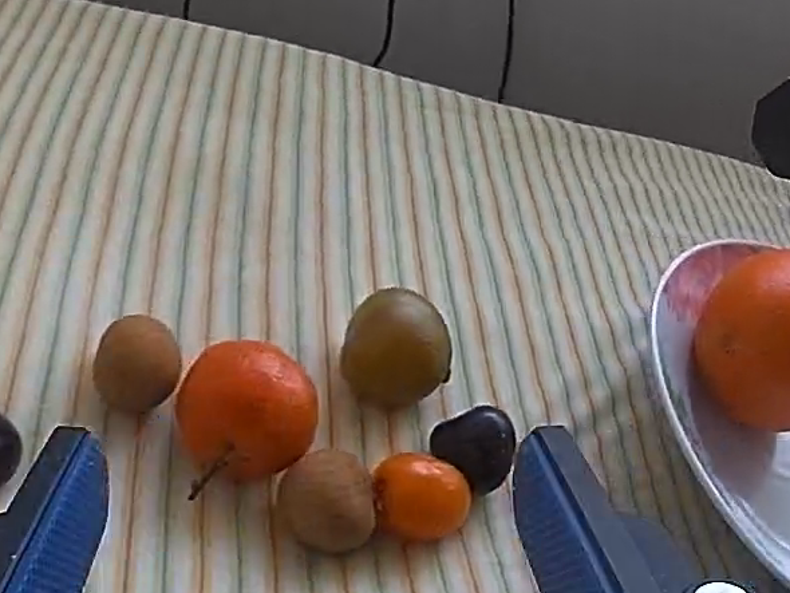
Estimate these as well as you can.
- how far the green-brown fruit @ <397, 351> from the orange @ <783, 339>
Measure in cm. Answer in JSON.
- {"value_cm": 13}
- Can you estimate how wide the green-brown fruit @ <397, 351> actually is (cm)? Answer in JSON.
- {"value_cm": 3}
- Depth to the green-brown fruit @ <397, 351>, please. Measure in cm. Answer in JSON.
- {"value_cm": 24}
